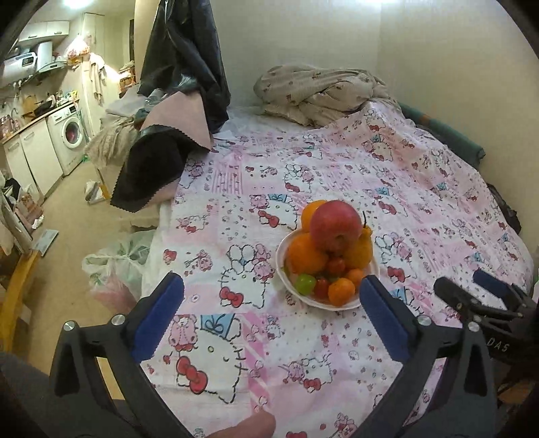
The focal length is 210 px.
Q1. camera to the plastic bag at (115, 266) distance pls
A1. 58.3 cm

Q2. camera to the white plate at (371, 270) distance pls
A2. 36.0 cm

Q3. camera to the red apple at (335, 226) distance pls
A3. 28.4 cm

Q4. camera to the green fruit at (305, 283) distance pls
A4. 31.3 cm

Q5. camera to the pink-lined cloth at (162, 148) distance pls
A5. 43.1 cm

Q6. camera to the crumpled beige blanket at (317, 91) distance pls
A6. 96.5 cm

